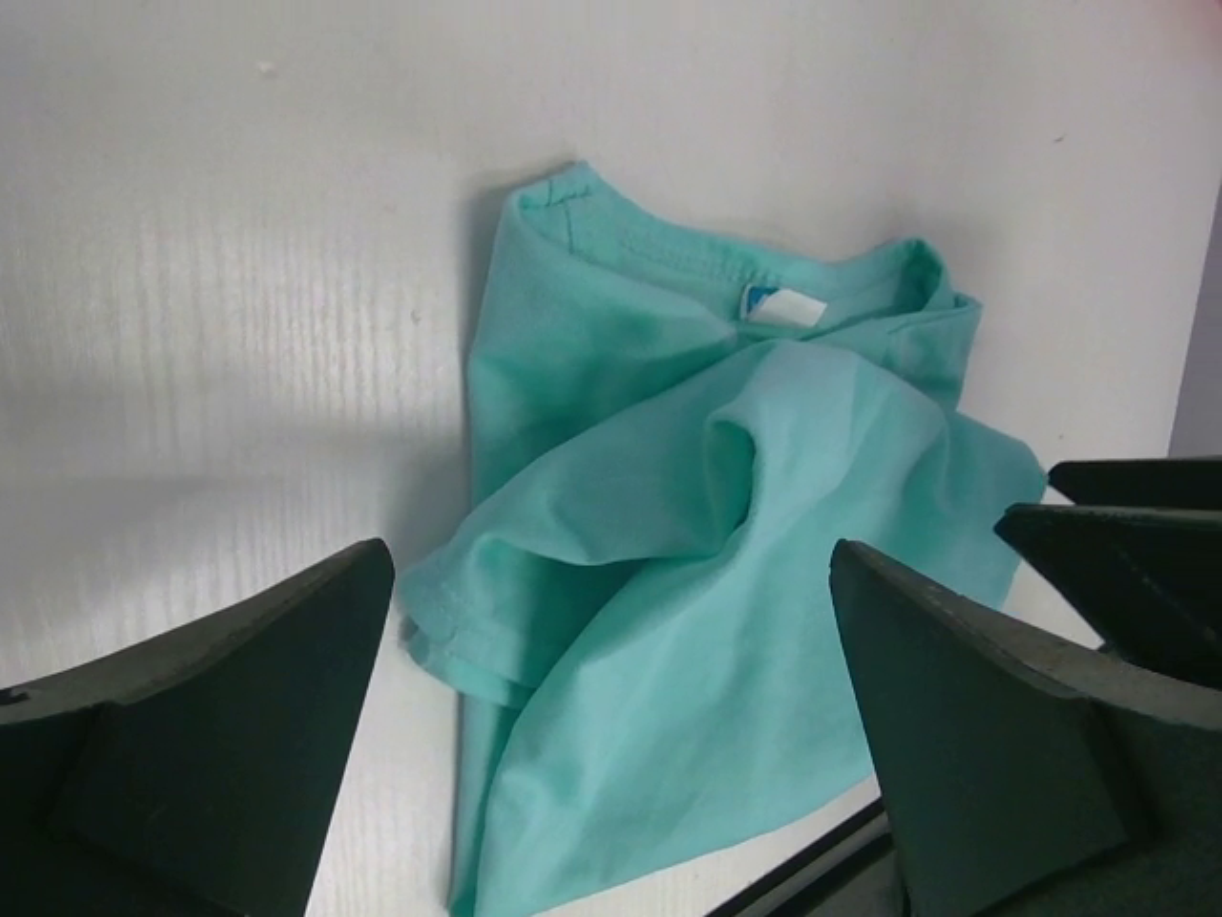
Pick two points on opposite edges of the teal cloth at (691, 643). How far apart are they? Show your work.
True size ≈ 22.1 cm
Edges: (626, 879), (798, 259)
Apparent size = √((798 - 626)² + (879 - 259)²) = 643 px
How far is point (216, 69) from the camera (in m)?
0.15
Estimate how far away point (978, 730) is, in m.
0.09
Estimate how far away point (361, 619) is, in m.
0.13
